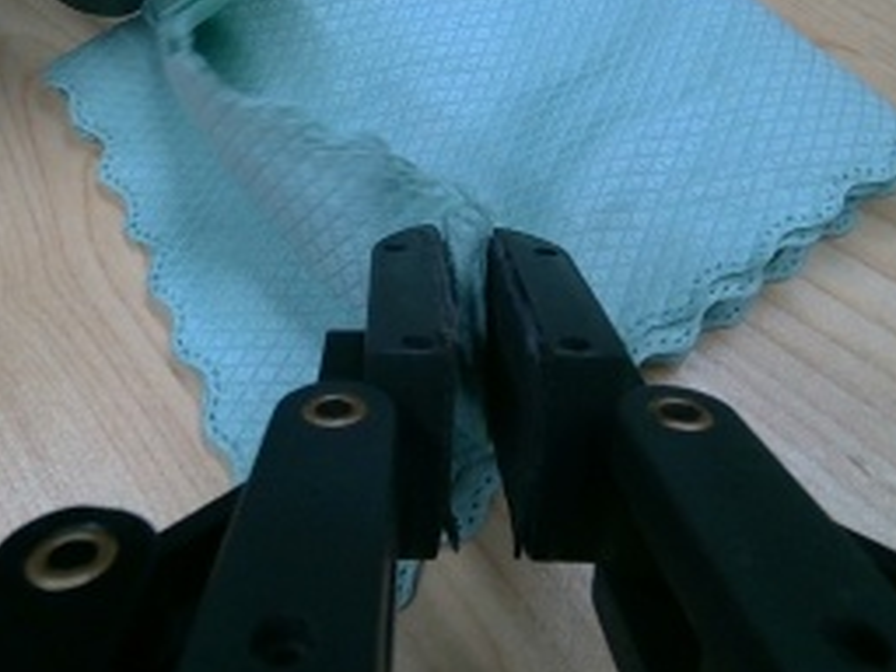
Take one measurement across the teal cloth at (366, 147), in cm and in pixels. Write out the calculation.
Real size ≈ 11.8 cm
Opposite edges: (127, 213), (789, 31)
Size in the image = √((789 - 127)² + (213 - 31)²) = 687 px
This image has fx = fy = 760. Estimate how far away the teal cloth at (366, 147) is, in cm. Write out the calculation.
Depth = focal length × real size / size in the image = 760 × 11.8 / 687 = 13.1 cm
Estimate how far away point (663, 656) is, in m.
0.061
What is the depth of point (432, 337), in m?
0.074
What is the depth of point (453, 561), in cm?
10.3
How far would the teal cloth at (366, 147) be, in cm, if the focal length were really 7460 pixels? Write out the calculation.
Depth = focal length × real size / size in the image = 7460 × 11.8 / 687 = 128.1 cm
